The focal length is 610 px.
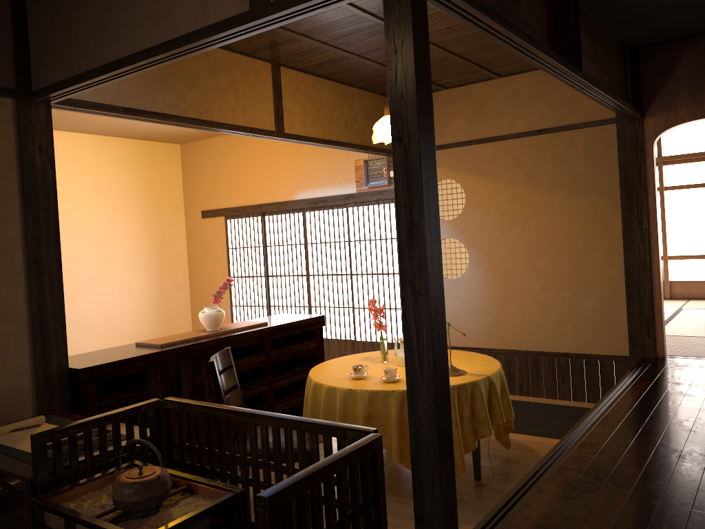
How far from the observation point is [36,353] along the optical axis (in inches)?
128

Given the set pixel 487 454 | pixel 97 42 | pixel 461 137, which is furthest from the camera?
pixel 461 137

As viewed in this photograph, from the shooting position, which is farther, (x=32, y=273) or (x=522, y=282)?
(x=522, y=282)

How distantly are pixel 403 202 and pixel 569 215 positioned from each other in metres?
3.94

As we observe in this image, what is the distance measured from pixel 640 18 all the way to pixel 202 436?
4.02 meters

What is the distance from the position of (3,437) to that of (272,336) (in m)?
2.08

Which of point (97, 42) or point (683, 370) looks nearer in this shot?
point (97, 42)

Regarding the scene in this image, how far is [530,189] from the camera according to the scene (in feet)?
18.6

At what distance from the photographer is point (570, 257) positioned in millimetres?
5503

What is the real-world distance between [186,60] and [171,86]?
0.82 feet

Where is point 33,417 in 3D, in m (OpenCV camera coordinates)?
(-1.55, 0.83, 2.97)

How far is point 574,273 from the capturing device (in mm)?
5487

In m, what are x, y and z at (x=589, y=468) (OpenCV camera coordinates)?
(1.12, 1.05, 2.88)

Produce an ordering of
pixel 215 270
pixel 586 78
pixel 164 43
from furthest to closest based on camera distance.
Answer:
1. pixel 215 270
2. pixel 586 78
3. pixel 164 43

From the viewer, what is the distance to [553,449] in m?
3.15

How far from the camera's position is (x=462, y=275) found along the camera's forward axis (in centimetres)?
613

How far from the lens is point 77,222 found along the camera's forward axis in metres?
7.24

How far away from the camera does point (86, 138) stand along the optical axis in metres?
7.38

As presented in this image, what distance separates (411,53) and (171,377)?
275cm

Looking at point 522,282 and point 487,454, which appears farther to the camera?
point 522,282

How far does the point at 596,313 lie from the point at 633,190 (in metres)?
1.12

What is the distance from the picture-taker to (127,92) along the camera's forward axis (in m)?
3.79

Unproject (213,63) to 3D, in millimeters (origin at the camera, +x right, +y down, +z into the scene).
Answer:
(-1001, -1314, 4383)
